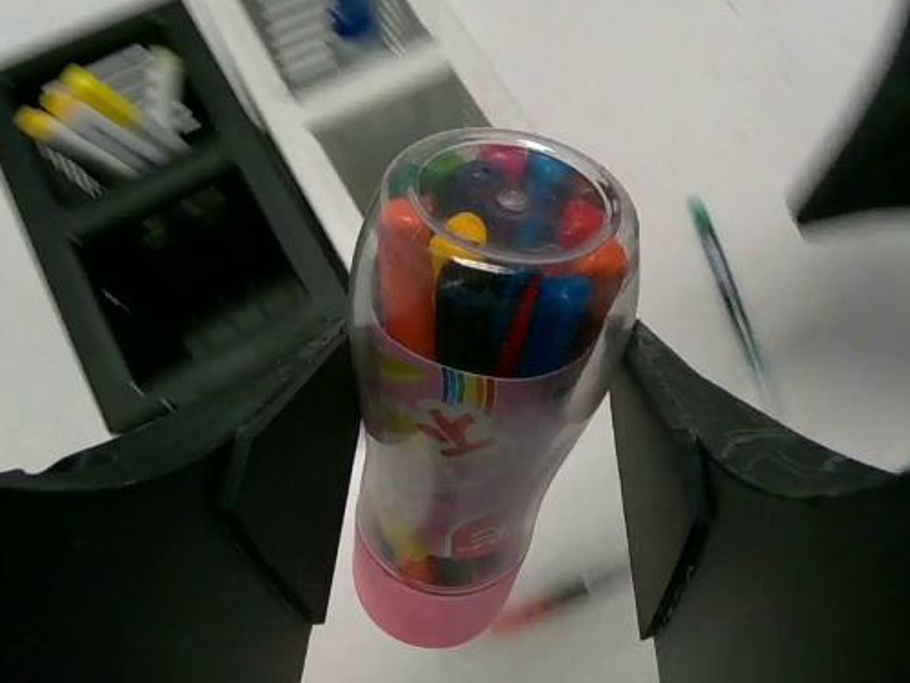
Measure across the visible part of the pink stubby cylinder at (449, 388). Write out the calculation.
True size: about 4.6 cm
Edges: (358, 388), (605, 388)
Size in the image = 605 - 358 = 247 px
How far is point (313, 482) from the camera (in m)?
0.107
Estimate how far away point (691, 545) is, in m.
0.075
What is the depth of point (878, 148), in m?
0.254
